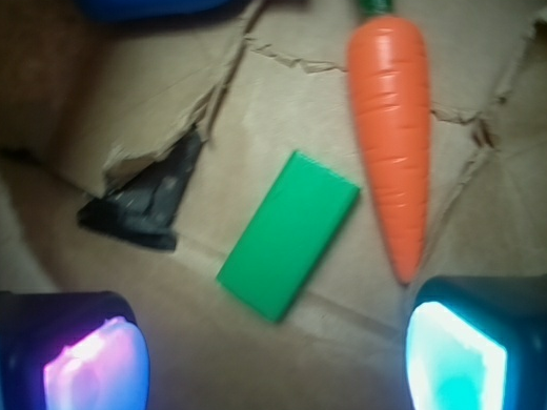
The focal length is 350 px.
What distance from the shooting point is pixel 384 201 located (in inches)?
4.86

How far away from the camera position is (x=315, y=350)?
138mm

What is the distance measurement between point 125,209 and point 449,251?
132 mm

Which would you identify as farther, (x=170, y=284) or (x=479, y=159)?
(x=170, y=284)

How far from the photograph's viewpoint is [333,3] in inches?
5.76

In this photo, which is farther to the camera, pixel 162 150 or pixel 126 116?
pixel 126 116

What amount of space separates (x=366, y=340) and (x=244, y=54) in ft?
0.431

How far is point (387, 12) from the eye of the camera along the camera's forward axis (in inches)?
4.73

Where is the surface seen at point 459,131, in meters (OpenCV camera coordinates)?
(0.072, -0.028, 0.134)

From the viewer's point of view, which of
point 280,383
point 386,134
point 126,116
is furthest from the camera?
point 126,116

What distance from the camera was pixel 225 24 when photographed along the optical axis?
0.155 metres

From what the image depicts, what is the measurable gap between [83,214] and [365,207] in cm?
12.9

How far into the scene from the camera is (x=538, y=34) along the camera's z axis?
123mm

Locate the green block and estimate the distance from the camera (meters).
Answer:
(288, 234), 0.130 meters

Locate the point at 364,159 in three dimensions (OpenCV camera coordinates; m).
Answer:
(0.033, -0.017, 0.127)

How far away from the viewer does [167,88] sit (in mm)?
160

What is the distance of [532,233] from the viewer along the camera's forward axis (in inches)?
4.96

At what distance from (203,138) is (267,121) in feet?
0.095

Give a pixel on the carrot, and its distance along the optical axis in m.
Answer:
(393, 123), 0.115 m
